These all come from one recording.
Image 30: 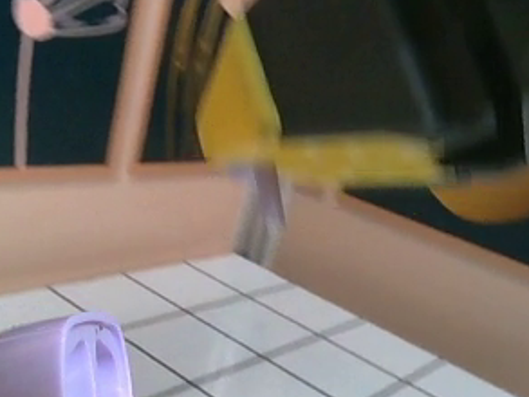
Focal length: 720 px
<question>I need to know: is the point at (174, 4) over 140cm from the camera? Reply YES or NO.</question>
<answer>NO</answer>
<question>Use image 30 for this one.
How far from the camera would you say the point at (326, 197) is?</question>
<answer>93.0cm</answer>
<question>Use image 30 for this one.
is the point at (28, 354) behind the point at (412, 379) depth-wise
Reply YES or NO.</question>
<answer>NO</answer>
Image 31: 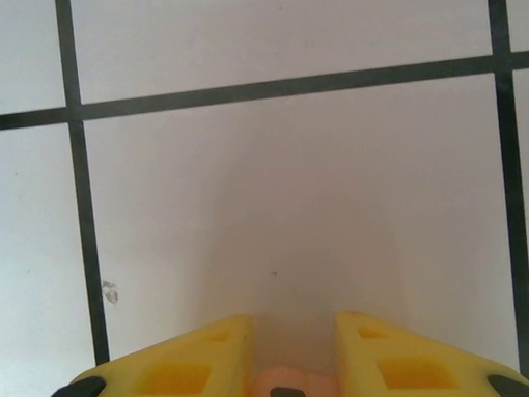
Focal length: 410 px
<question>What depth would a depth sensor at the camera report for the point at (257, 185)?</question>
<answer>9.6cm</answer>
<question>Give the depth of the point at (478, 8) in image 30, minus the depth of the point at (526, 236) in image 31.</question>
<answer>7.3cm</answer>
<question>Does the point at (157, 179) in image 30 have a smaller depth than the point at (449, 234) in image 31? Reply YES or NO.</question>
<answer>NO</answer>
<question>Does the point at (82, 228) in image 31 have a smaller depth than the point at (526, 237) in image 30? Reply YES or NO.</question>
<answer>YES</answer>
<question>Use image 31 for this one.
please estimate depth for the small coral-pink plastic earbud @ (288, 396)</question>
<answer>8.2cm</answer>
